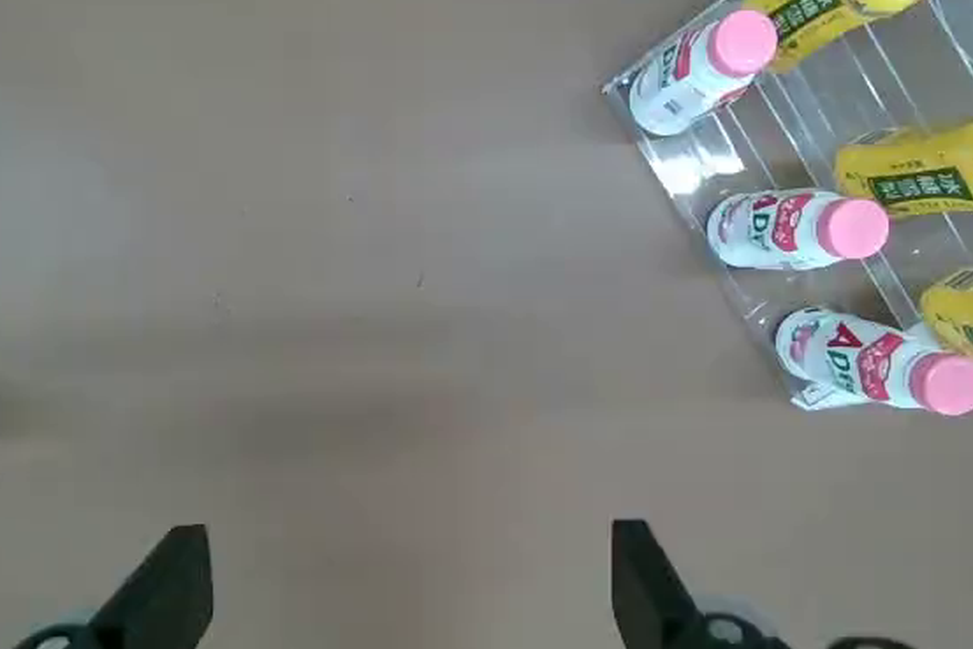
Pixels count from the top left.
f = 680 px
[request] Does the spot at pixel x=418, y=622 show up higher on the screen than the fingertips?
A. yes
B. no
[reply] B
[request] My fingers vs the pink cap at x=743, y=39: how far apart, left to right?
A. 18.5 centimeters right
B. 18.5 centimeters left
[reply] A
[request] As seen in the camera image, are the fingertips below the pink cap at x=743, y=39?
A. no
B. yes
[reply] B
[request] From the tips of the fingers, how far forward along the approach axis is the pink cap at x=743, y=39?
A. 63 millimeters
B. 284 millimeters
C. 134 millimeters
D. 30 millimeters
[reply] B
